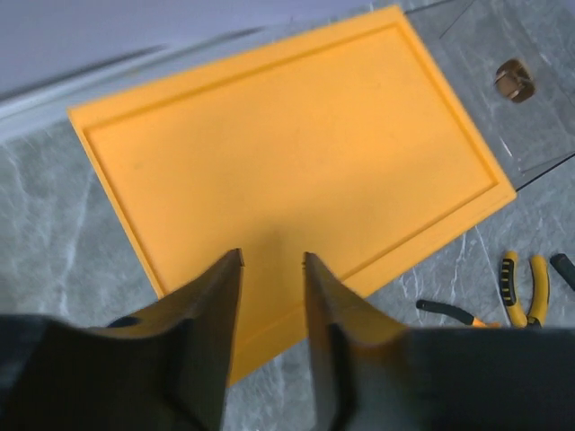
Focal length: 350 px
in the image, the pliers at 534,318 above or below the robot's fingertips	below
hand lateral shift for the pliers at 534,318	right 27.4 cm
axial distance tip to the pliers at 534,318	7.9 cm
